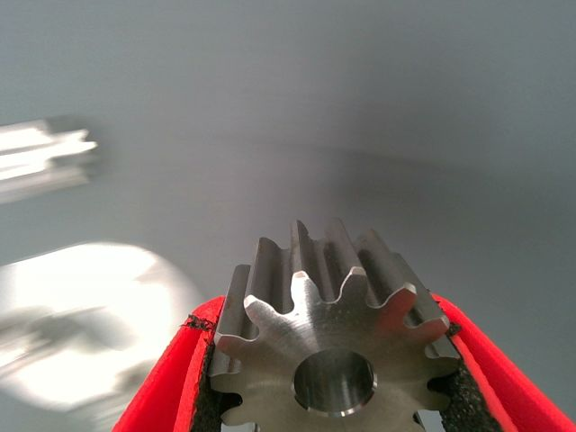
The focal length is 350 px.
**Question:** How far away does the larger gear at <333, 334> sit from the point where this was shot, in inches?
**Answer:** 2.6 in.

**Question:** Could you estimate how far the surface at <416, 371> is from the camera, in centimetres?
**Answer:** 7.0 cm.

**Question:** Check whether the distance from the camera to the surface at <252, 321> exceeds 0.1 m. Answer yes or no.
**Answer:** No.

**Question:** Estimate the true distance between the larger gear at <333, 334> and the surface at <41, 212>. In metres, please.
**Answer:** 0.215 m.

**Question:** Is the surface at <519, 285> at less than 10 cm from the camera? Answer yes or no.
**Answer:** No.

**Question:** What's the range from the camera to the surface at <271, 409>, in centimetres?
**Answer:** 7.1 cm.

